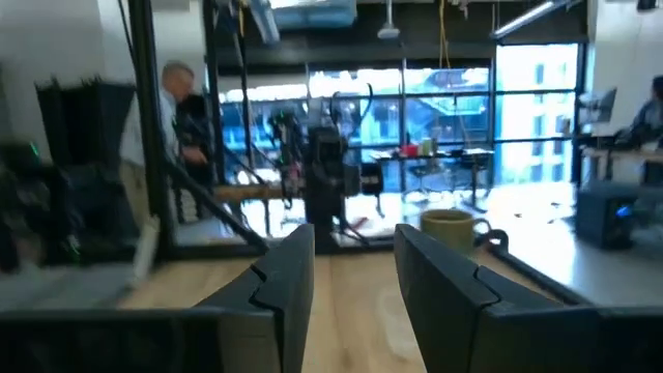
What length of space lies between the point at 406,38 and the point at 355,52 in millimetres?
692

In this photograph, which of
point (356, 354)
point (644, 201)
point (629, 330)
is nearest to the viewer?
point (629, 330)

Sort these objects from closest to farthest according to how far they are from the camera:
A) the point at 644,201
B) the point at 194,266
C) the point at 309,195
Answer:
1. the point at 309,195
2. the point at 194,266
3. the point at 644,201

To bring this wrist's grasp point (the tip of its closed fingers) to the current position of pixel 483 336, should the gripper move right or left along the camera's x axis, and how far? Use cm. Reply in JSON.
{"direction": "right", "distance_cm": 1.7}

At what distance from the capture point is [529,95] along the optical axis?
452.1cm

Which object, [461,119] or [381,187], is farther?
[461,119]

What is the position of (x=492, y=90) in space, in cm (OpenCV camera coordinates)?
(219.6, -126.1, 453.2)

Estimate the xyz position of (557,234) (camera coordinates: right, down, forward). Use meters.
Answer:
(2.249, 0.495, 3.303)

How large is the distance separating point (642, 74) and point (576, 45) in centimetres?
101.1

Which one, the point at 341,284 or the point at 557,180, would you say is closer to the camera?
the point at 341,284

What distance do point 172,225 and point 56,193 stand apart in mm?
254

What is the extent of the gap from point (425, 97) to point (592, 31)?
2.179m

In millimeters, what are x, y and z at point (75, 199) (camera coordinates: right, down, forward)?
(-582, 35, 767)

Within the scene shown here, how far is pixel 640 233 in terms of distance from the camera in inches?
118.34

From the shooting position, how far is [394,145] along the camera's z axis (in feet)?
15.112

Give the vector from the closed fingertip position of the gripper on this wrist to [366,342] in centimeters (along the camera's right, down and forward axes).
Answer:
(3.8, 18.9, 33.4)

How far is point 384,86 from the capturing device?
4520mm

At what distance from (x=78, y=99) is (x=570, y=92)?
5.553 m

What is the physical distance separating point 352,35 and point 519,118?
2.502 meters

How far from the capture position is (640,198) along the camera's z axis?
2783mm

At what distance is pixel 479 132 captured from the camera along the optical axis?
4592mm

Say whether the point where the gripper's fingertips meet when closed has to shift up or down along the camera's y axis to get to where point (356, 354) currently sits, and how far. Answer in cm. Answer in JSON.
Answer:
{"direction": "down", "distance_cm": 19.3}

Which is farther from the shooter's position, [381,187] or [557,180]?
[557,180]

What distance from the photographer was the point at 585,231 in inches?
118.59

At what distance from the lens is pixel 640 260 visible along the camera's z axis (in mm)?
2632

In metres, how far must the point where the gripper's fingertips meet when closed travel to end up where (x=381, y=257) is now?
0.659

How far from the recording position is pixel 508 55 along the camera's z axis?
448.5cm
